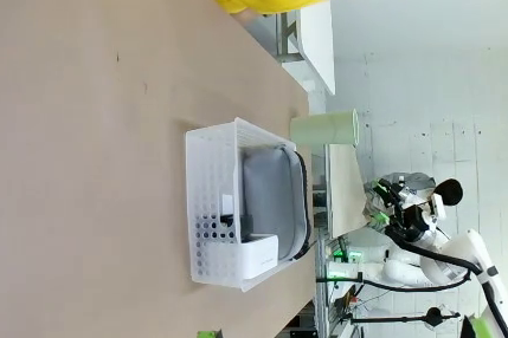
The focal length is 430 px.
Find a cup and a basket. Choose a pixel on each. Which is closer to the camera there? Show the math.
Cup: at (327, 128), depth ≈ 98.9 cm
Basket: at (206, 199), depth ≈ 52.1 cm
Compare the depths: 52.1 < 98.9
Answer: basket
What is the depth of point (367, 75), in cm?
417.3
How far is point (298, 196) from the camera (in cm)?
70.5
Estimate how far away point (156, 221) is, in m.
0.46
